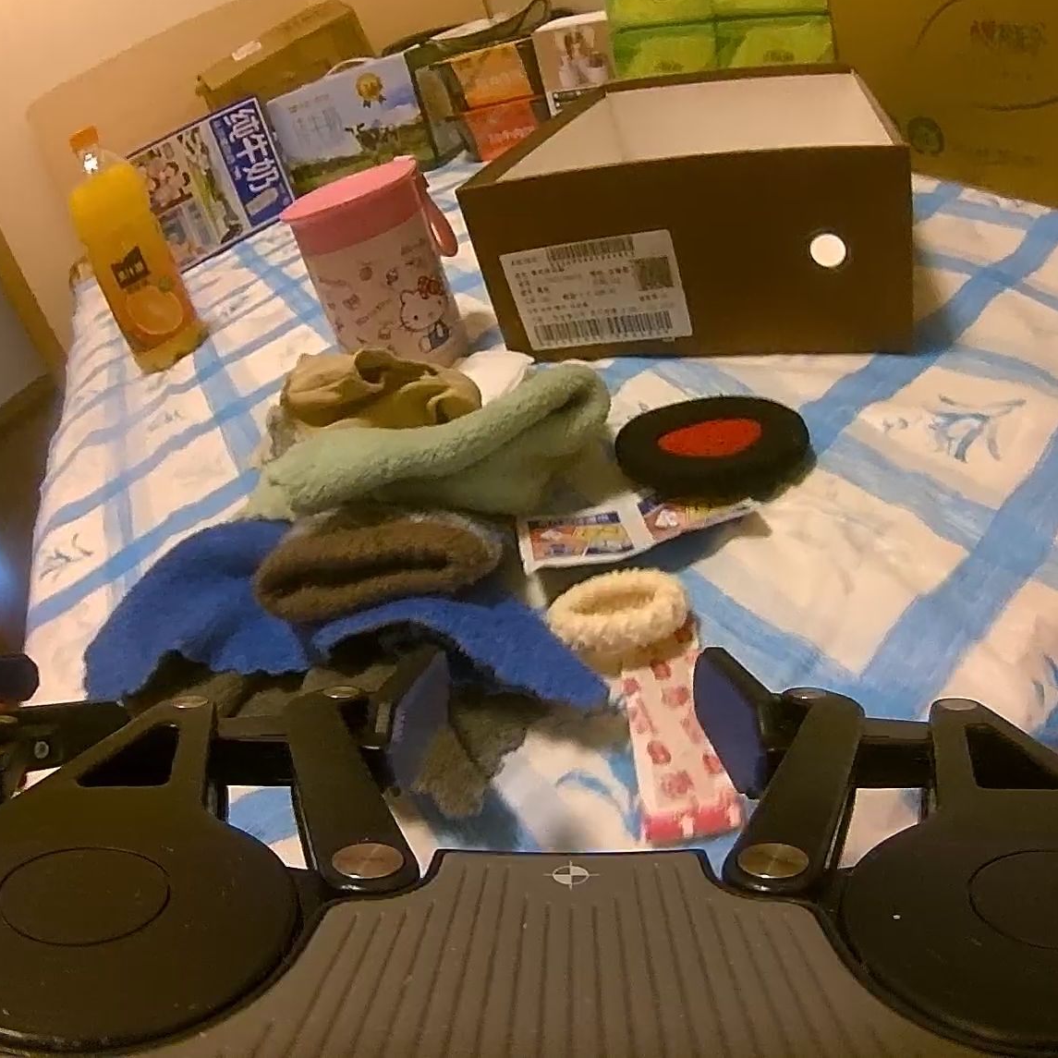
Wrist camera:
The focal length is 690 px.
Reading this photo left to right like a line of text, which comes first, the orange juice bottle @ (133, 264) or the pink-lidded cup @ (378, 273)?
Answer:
the orange juice bottle
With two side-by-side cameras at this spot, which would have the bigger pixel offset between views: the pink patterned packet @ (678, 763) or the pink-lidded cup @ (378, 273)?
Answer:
the pink patterned packet
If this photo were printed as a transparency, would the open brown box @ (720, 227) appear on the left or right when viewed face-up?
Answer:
right
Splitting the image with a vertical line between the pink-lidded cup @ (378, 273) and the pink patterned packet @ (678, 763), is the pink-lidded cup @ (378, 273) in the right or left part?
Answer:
left
